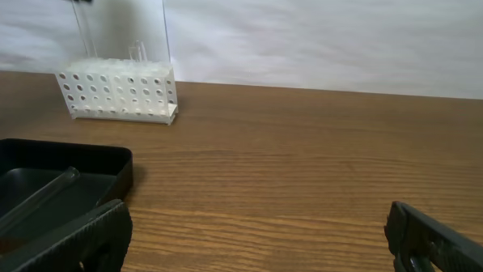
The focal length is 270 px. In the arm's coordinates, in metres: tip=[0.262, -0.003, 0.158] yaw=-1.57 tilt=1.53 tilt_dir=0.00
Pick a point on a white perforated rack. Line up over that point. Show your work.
White perforated rack: pixel (114, 89)
Spot straight below the gripper: below the image
Gap right in the image ~ -0.241 m
Gap up in the image ~ 0.343 m
Image right, in the arm's axes = (cos(yaw), sin(yaw)) = (cos(-1.57), sin(-1.57)) = (0.001, -1.000)
Image up, in the arm's axes = (-sin(yaw), cos(yaw)) = (1.000, 0.001)
Move = gap right * image right + gap up * image up = -0.241 * (0.001, -1.000) + 0.343 * (1.000, 0.001) = (0.343, 0.241) m
Target = tip + move = (0.262, -0.003) + (0.343, 0.241) = (0.605, 0.238) m
Length of the move = sqrt(0.343**2 + 0.241**2) = 0.419 m
Lined up to begin with (within 0.02 m)? 0.419 >= 0.02, so no
